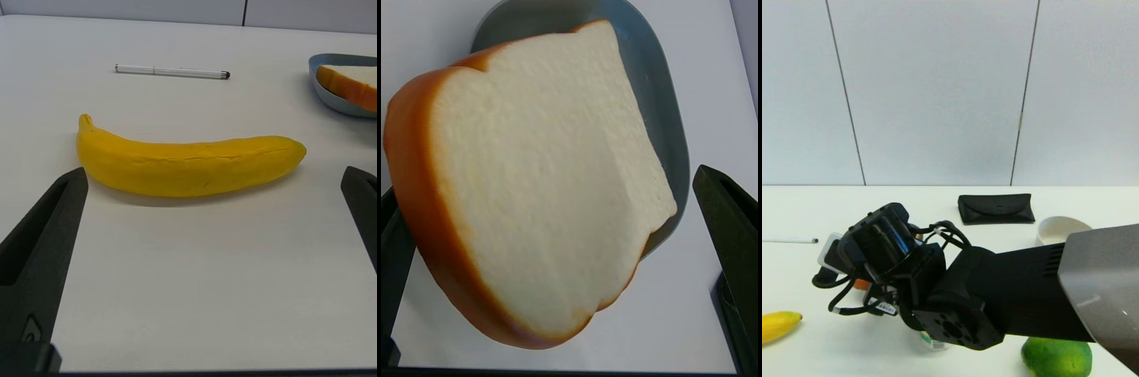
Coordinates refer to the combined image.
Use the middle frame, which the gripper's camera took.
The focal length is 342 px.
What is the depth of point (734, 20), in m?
0.322
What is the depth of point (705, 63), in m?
0.333
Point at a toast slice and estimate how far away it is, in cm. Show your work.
Location: (529, 184)
Edge pixels: (482, 51), (582, 329)
Size in the image = sqrt((582 - 482)^2 + (329 - 51)^2) = 295 px
Real size ≈ 9.8 cm
Distance = focal length * real size / size in the image = 342 * 9.8 / 295 = 11.4 cm
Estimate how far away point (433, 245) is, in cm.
9.0
